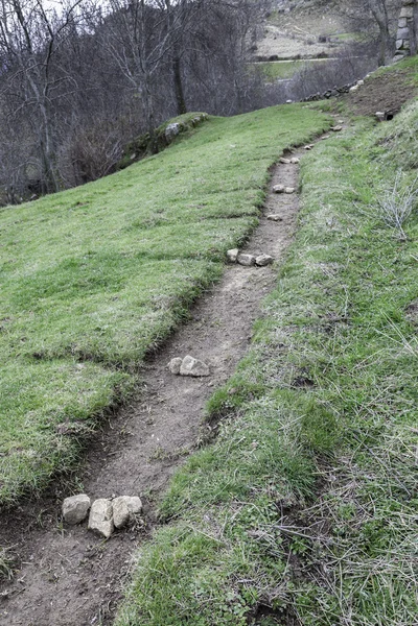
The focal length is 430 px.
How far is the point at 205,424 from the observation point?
13.1ft

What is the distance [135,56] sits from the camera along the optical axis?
20.0 meters

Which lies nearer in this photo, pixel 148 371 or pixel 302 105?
pixel 148 371

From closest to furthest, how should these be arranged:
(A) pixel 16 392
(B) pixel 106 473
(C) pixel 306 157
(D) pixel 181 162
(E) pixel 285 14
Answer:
(B) pixel 106 473
(A) pixel 16 392
(C) pixel 306 157
(D) pixel 181 162
(E) pixel 285 14

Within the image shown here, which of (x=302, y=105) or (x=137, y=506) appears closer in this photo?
(x=137, y=506)

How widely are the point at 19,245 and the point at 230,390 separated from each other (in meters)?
9.05

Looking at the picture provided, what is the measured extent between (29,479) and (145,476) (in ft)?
3.11

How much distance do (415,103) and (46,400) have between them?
40.6 feet

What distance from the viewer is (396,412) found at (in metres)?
3.23

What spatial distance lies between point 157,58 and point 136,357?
67.0ft

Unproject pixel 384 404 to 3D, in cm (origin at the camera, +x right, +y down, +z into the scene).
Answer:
(137, 72, 334)

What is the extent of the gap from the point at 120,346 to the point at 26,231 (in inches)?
347

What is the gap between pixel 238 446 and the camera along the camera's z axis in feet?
10.9

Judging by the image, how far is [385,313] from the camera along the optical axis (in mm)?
4391

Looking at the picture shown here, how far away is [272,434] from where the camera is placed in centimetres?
328

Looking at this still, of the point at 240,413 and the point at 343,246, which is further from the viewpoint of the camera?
the point at 343,246

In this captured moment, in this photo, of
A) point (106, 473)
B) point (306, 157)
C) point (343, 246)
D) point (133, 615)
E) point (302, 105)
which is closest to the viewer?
point (133, 615)

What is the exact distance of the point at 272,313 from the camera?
5156 mm

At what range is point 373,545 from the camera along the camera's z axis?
250cm

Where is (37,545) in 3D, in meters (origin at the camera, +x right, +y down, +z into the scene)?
(-1.28, 1.73, 3.17)

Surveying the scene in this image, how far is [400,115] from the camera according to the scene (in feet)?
38.6

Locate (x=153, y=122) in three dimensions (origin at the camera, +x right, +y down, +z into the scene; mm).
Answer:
(-2890, -9860, 22031)

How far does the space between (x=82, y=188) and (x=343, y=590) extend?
1702cm
